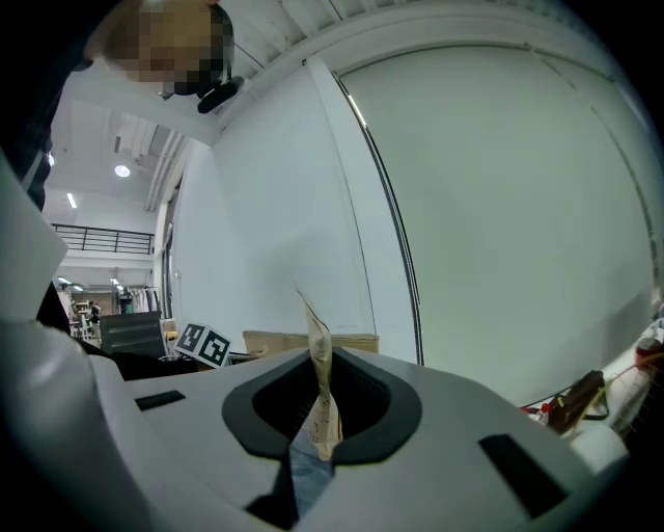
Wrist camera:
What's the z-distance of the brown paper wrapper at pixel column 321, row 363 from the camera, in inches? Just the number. 3.5
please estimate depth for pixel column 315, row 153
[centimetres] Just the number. 53.7
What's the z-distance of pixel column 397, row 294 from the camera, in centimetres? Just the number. 36.4
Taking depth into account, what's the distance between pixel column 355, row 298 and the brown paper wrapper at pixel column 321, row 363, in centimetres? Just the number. 36.4
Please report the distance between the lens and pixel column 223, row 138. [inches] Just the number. 39.5
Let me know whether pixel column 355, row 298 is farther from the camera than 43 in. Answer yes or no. no
